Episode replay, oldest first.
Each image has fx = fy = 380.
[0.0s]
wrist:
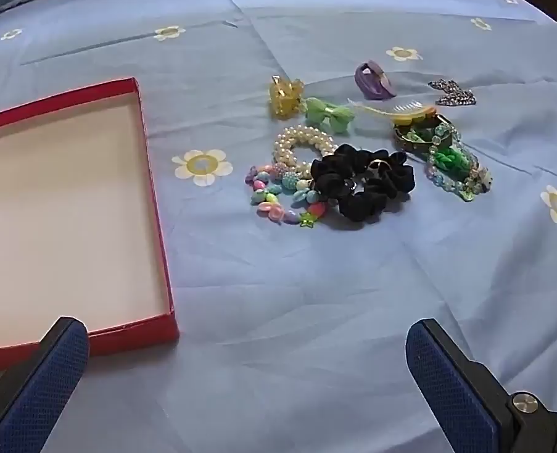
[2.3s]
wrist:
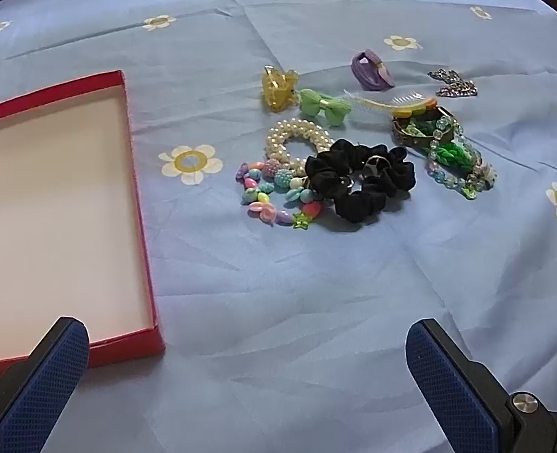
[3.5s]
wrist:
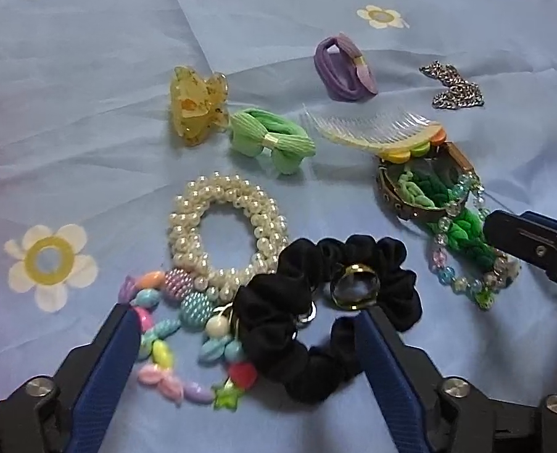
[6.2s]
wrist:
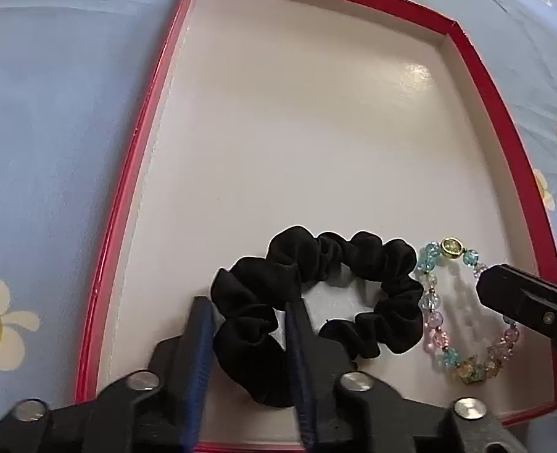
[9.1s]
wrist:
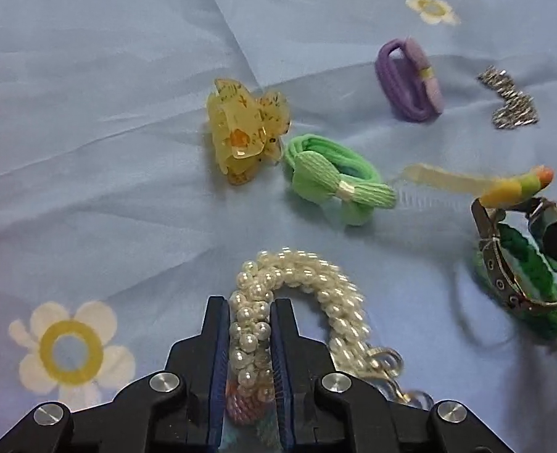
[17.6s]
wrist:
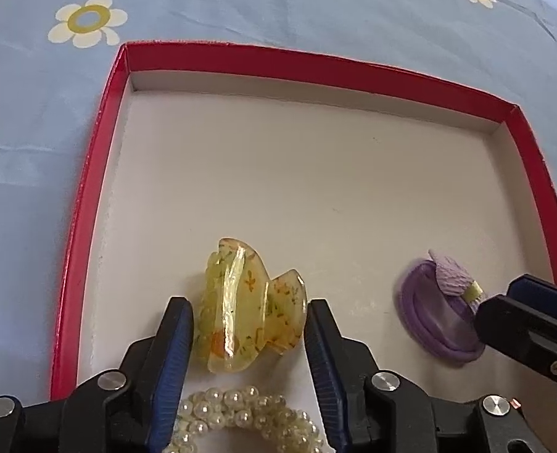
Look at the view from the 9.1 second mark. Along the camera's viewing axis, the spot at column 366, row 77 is 204 millimetres out.
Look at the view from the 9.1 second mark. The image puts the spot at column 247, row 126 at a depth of 153 millimetres.
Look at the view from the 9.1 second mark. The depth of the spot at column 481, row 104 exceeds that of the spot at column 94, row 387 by 113 millimetres.
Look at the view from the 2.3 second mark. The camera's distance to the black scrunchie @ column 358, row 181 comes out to 268 millimetres.
